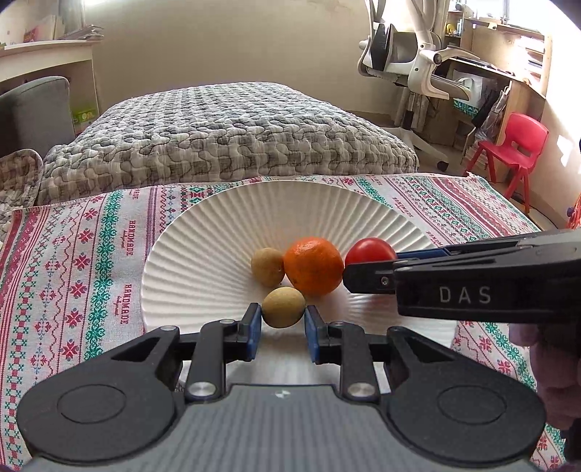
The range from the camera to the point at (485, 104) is 109 cm.
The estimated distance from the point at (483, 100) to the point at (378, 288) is 186 cm.
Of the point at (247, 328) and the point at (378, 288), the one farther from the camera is the point at (378, 288).
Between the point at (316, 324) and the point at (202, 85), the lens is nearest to the point at (316, 324).
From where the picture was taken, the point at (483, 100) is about 116 cm away.
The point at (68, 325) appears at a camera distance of 15 cm.
